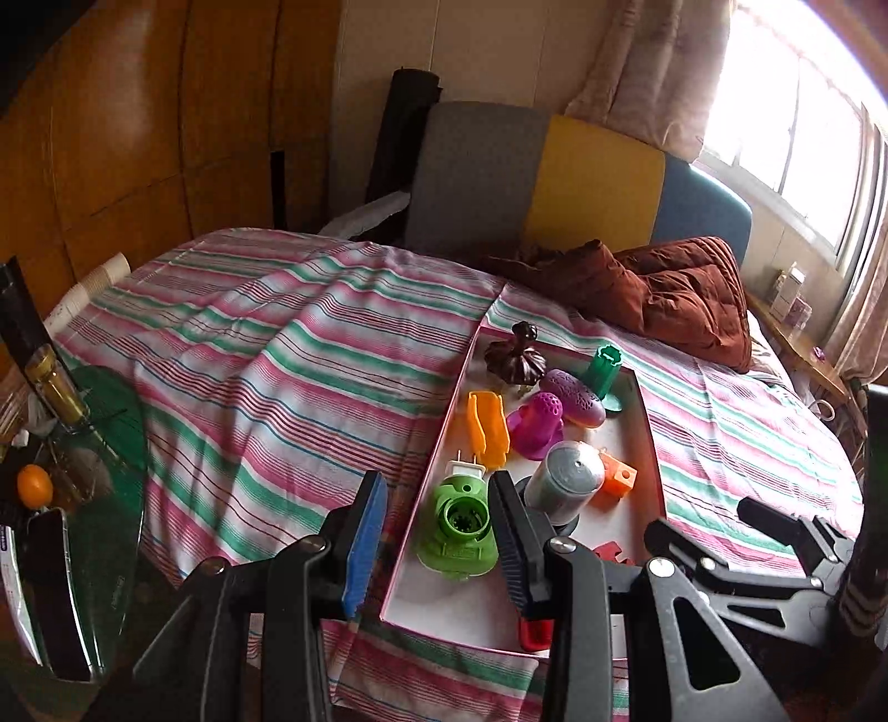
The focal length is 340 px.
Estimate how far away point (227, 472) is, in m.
0.23
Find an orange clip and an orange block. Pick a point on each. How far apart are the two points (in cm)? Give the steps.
Orange clip: at (488, 435), depth: about 26.5 cm
Orange block: at (621, 475), depth: about 24.5 cm
Gap in the image plane: about 11.6 cm
Depth gap = 26.5 - 24.5 = 2.0 cm
Straight-line distance = sqrt(gap in the image plane^2 + depth gap^2) = sqrt(11.6^2 + 2.0^2) = 11.8 cm
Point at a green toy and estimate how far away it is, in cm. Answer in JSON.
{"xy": [458, 545], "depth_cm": 18.3}
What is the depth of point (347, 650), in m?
0.16
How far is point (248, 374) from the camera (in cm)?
29.8
